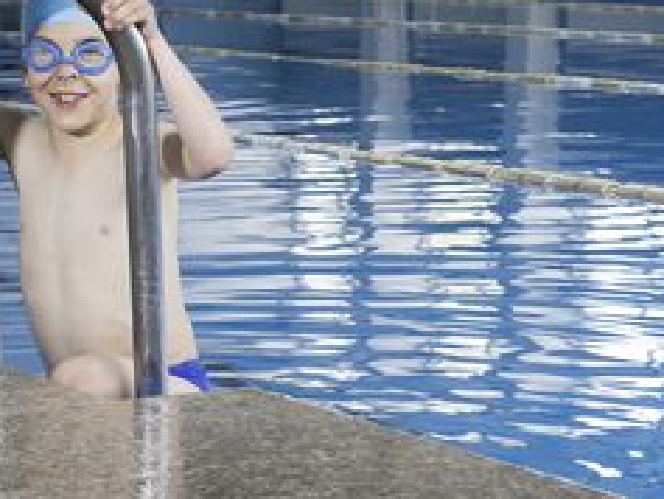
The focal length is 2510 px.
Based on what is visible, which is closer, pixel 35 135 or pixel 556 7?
pixel 35 135

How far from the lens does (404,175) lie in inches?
419

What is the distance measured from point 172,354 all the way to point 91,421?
33.8 inches

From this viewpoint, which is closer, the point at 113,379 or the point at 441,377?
the point at 113,379

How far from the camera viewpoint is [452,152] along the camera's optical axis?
37.0 feet

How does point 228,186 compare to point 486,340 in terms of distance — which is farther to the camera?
point 228,186

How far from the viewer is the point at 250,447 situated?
3.38m

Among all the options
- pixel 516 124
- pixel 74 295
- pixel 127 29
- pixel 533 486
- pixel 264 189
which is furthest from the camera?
pixel 516 124

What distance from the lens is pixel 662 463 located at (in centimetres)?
559

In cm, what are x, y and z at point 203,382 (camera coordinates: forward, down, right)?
(442, 23, -23)

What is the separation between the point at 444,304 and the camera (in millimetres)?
7438

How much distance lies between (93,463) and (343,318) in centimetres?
406

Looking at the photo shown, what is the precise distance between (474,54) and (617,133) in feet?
17.8

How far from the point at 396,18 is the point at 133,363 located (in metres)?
18.0

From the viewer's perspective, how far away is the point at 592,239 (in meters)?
8.60

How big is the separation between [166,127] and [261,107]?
9565 millimetres

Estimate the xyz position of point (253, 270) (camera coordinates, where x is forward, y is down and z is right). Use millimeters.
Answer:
(8144, 68, -254)

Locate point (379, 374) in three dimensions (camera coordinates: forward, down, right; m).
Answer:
(6.60, 0.33, 0.13)

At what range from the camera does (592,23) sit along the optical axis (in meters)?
20.6

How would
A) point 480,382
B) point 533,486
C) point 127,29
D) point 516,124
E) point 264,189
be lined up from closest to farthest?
point 533,486, point 127,29, point 480,382, point 264,189, point 516,124

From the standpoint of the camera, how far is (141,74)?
3.79m

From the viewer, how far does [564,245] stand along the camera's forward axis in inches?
334

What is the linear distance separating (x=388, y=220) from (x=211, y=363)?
249 cm
